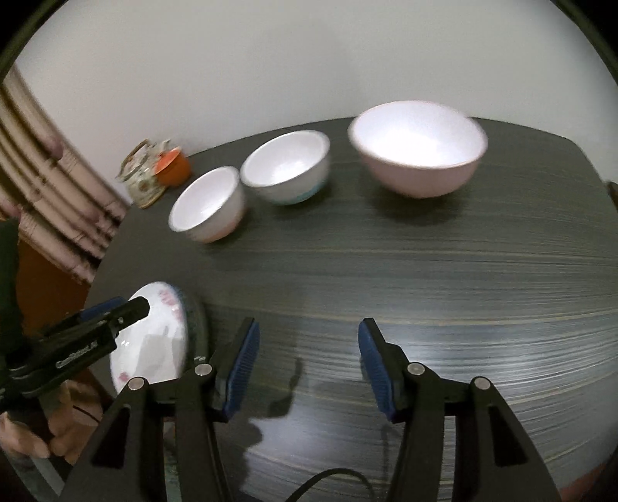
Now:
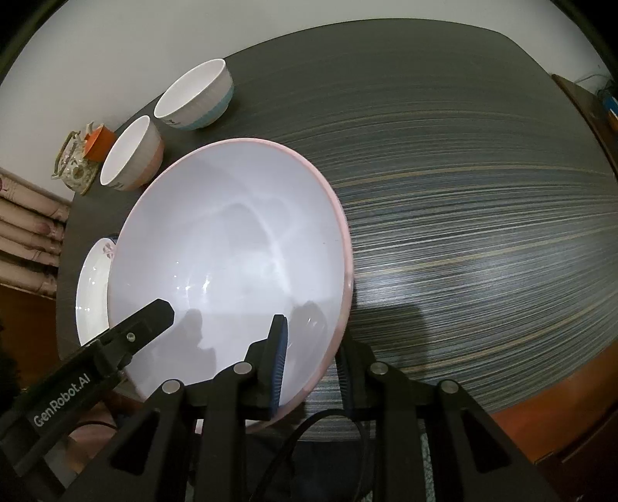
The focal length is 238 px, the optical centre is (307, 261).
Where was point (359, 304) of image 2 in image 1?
hidden
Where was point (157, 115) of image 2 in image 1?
[246, 180]
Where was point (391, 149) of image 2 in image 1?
[462, 288]
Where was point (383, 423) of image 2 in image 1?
on the gripper
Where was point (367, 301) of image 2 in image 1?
hidden
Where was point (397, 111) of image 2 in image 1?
[475, 244]
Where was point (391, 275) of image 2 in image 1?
hidden
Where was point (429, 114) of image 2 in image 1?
[501, 252]
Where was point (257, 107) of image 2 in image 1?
[346, 202]
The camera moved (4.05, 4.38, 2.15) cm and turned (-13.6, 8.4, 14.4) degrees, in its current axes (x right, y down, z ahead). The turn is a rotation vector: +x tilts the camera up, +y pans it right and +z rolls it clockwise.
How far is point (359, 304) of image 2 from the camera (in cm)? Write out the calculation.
In image 1: hidden, so can't triangulate
Depth by eye ≈ 16.3 cm
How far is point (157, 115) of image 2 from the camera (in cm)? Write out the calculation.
In image 1: (246, 180)
Lens distortion: too large to triangulate
Depth by eye ≈ 20.2 cm
